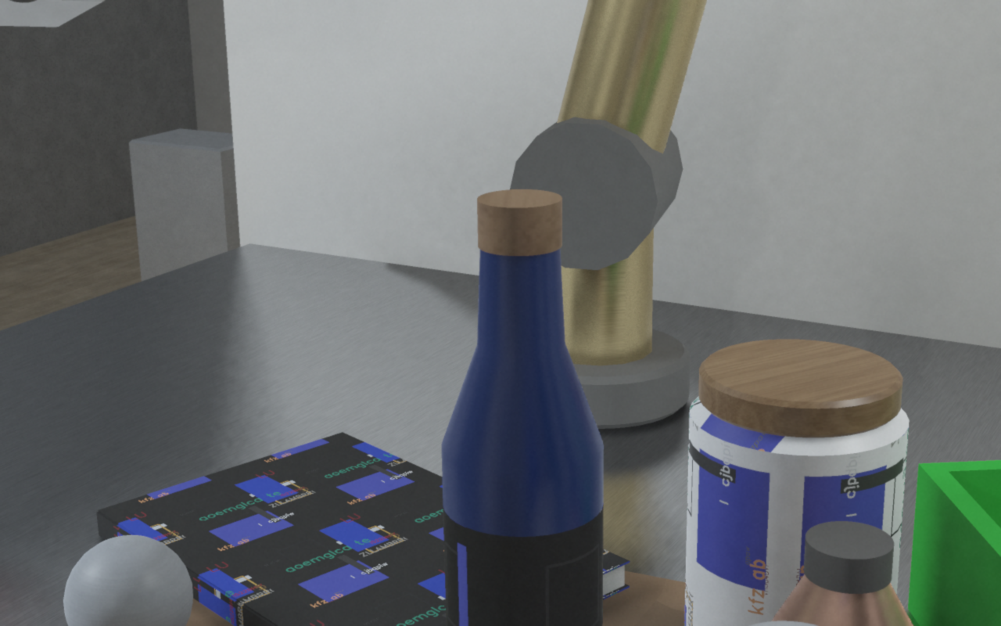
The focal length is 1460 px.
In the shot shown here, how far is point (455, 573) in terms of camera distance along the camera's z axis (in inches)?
21.21

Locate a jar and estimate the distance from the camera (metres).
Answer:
(785, 468), 0.566 metres

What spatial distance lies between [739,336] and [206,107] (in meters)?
3.784

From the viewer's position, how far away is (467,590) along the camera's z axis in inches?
21.05

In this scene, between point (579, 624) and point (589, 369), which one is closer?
point (579, 624)

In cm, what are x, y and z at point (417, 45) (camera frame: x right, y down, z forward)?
(-7.1, -22.9, 125.2)

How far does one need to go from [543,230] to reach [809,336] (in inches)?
25.14

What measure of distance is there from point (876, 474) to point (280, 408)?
1.630 feet

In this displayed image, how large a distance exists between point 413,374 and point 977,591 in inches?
19.77

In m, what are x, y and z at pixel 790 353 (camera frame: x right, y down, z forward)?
(0.122, 0.017, 0.618)

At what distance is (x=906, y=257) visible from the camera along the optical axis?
1088mm

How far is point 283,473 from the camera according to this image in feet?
2.727

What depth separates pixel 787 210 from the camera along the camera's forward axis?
112.4cm

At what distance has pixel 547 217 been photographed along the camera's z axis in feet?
1.653

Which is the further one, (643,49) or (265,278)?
(265,278)

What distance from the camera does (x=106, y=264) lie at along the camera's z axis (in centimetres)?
395.0

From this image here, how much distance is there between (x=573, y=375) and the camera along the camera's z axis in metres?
0.527

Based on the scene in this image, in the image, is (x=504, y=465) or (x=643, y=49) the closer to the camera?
(x=504, y=465)
